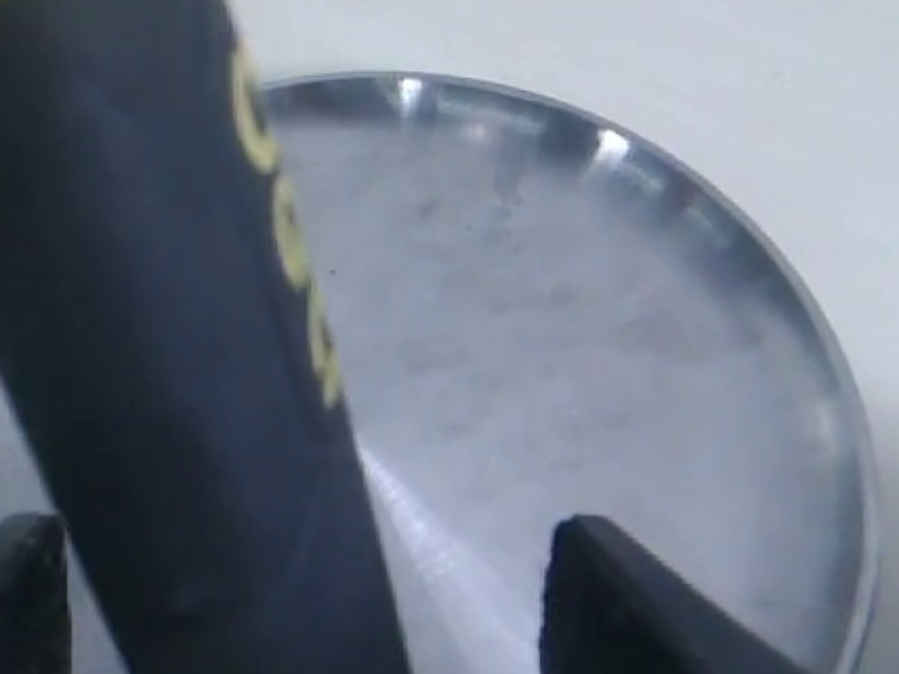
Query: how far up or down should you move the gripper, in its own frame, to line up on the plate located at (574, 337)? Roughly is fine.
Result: down 4 cm
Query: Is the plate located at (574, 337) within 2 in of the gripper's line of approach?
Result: no
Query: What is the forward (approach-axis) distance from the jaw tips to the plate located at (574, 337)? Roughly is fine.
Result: 18 cm
